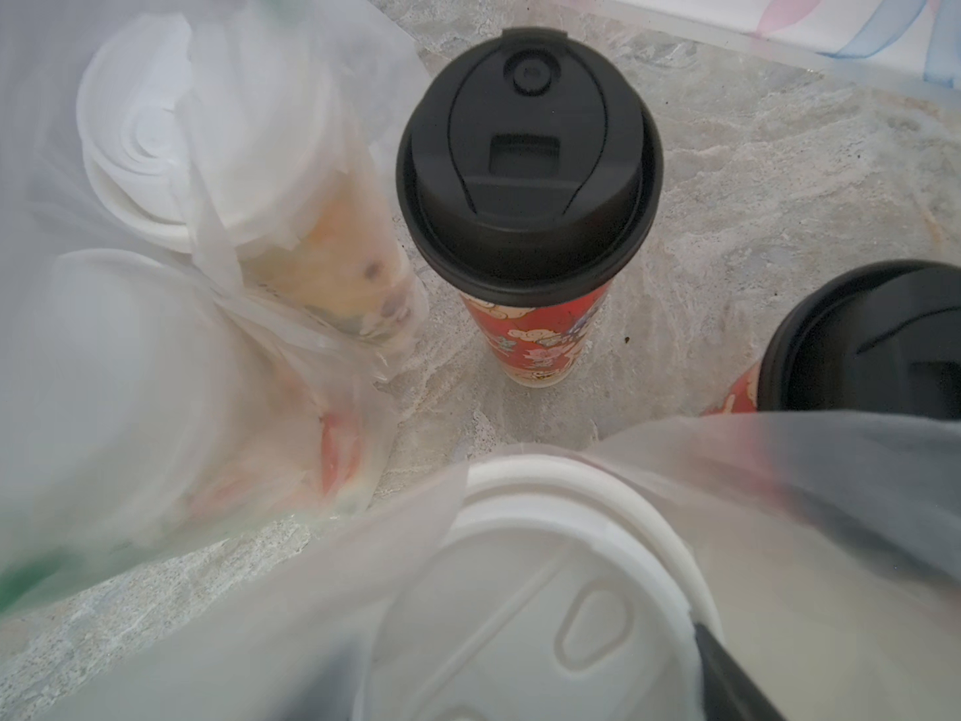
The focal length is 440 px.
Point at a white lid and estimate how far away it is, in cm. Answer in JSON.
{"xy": [532, 683], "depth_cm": 8.5}
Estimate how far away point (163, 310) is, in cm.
13.8
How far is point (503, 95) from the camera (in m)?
0.145
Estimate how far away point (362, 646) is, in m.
0.082
